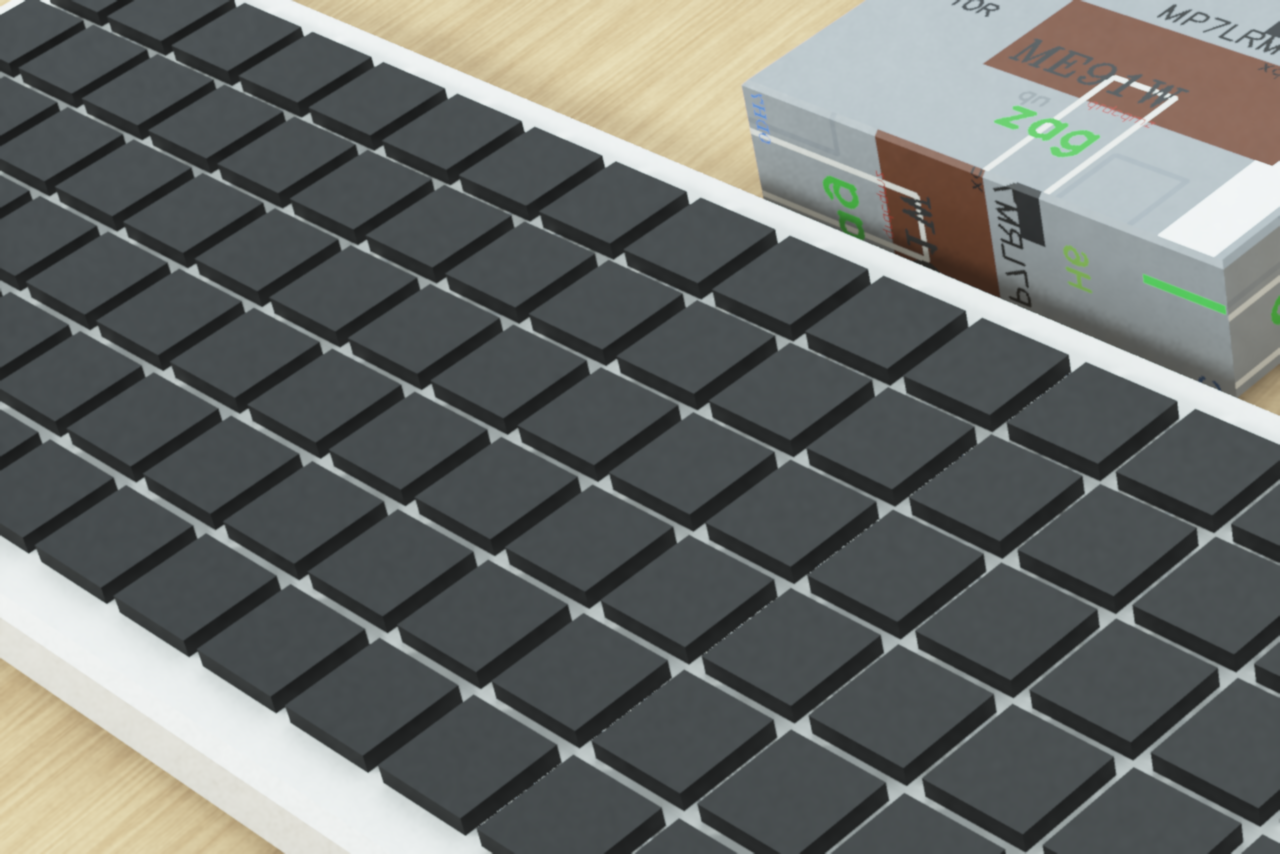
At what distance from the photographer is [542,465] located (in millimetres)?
475

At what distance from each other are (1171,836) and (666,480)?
0.099m

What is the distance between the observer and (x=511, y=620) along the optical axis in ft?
1.474

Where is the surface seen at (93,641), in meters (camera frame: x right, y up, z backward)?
(-0.073, -0.029, -0.467)

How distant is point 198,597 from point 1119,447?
4.86 inches

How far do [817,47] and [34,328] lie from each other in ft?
0.415

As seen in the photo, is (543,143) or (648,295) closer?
(648,295)

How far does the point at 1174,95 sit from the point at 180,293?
151 mm

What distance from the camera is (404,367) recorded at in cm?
50.0

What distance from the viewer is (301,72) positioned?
574 millimetres

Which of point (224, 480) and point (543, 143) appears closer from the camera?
point (224, 480)

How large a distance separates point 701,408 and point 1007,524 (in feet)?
0.183

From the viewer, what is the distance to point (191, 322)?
0.519 metres

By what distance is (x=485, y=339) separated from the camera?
50.5 cm

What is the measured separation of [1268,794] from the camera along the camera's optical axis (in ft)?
1.309

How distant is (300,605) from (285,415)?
0.044 m

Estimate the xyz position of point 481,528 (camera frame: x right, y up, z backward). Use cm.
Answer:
(-2.1, -1.4, -46.6)

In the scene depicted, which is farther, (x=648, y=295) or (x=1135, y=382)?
(x=648, y=295)

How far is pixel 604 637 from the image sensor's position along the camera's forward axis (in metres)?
0.443

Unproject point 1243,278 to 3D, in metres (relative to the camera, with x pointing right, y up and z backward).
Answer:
(0.082, 0.020, -0.476)

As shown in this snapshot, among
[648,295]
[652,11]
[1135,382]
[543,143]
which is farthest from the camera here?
[652,11]

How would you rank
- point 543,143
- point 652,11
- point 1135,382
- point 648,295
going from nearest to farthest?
point 1135,382, point 648,295, point 543,143, point 652,11

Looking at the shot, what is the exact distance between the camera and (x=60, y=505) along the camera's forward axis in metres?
0.488
